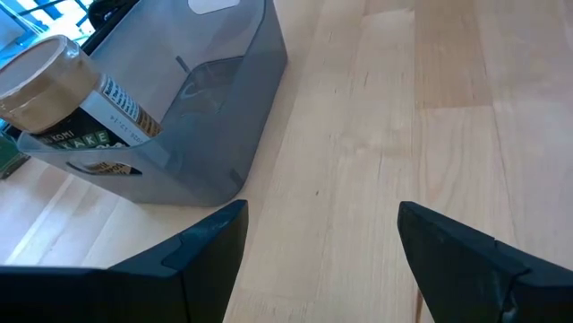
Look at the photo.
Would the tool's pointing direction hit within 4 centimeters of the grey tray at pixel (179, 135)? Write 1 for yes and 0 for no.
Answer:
0
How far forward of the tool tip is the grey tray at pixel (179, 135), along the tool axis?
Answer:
Approximately 5.5 centimeters.
